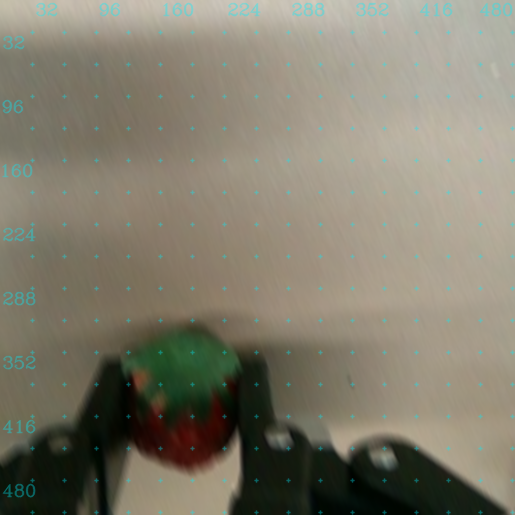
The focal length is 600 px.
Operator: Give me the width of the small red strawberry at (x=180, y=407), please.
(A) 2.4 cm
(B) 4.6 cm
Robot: A
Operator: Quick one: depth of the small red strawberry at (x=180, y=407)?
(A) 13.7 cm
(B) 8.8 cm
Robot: A
